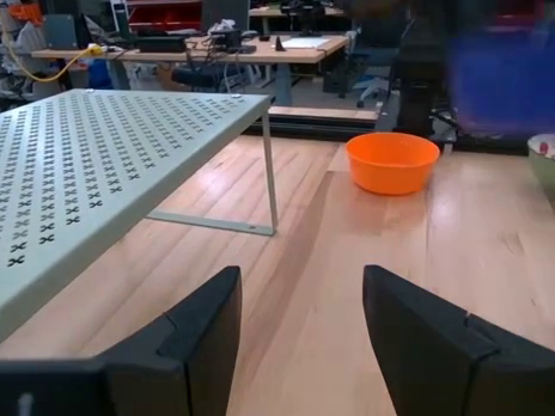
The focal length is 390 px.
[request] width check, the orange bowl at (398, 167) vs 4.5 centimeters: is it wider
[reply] yes
